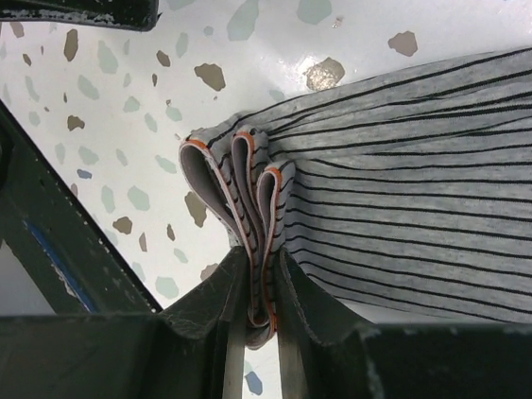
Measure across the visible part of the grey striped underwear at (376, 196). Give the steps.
Physical size ~ 9.2 cm
Edges: (367, 79), (385, 306)
Apparent size = sqrt((385 - 367)**2 + (306 - 79)**2) = 228 px
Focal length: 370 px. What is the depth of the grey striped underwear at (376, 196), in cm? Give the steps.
Distance from the camera = focal length * physical size / apparent size = 370 * 9.2 / 228 = 14.9 cm
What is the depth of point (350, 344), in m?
0.036
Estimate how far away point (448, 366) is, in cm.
3.1
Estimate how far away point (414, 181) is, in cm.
13.7
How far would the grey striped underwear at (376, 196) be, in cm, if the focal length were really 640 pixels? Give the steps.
Distance from the camera = focal length * physical size / apparent size = 640 * 9.2 / 228 = 25.8 cm
